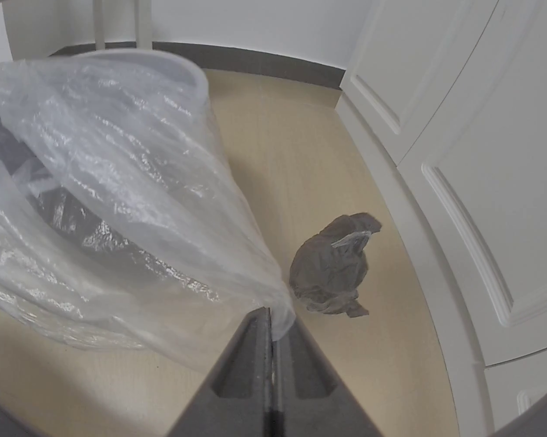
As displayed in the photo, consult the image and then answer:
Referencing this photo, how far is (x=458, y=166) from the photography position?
0.945 feet

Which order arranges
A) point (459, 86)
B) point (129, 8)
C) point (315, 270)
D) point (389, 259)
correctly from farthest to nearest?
point (129, 8) → point (389, 259) → point (459, 86) → point (315, 270)

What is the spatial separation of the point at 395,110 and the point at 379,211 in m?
0.224

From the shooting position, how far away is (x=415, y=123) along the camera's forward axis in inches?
14.56

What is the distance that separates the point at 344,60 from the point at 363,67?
0.997ft

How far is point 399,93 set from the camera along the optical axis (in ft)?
1.321

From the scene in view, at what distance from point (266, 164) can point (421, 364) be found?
1.545 feet

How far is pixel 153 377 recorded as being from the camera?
222 millimetres

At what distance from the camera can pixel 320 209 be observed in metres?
0.434

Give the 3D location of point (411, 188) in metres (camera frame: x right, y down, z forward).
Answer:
(0.264, -0.053, 0.390)

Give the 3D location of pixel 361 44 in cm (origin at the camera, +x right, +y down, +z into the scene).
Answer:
(25.8, -49.1, 50.5)

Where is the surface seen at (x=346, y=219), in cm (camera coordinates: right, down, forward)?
(7.7, 0.2, 23.5)

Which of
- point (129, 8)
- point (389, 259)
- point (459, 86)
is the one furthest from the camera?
point (129, 8)

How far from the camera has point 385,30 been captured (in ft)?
1.330

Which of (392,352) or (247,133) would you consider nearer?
(392,352)

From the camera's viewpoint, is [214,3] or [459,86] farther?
[214,3]

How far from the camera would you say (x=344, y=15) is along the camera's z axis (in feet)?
1.941

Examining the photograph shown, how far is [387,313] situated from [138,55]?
1.624ft

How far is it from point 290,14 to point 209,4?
280 mm

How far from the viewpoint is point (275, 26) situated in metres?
0.618

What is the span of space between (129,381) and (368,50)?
0.827 m

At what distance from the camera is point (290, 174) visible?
47.3cm
